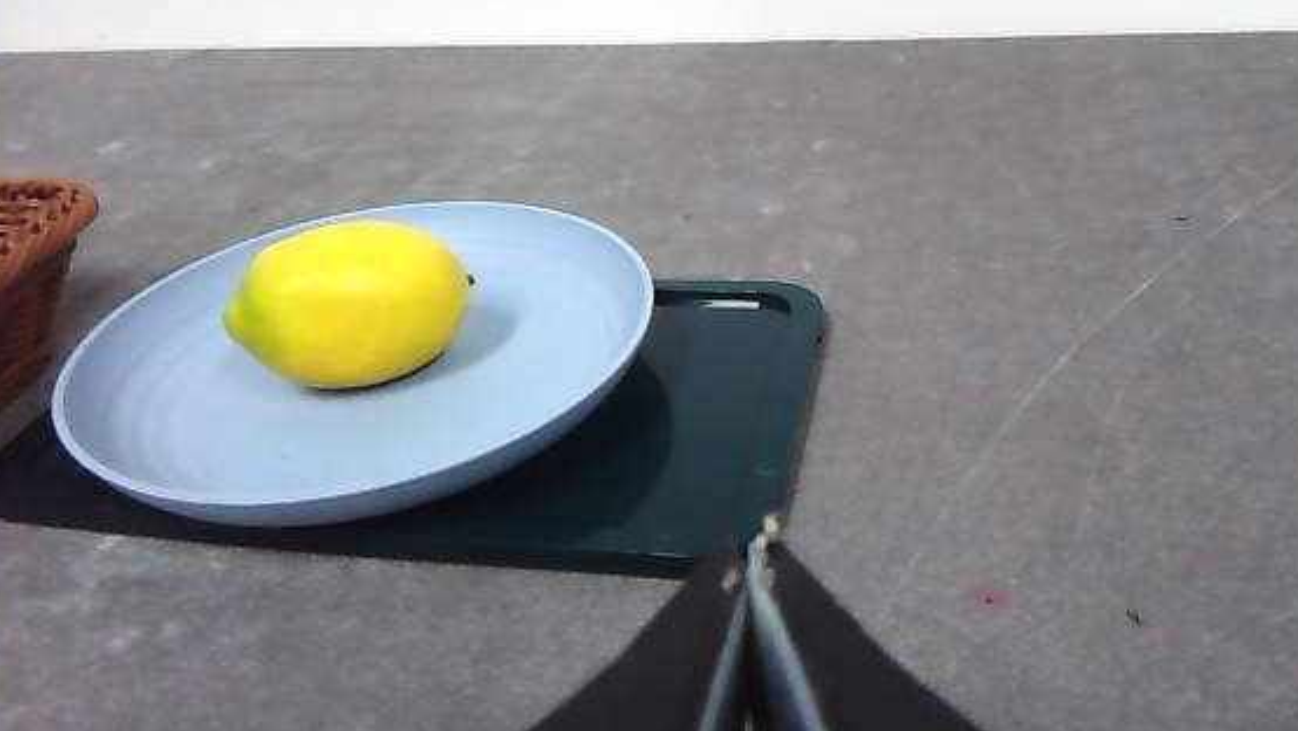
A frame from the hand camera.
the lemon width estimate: 5.4 cm
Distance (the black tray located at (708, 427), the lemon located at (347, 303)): 12.3 cm
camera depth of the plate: 37.3 cm
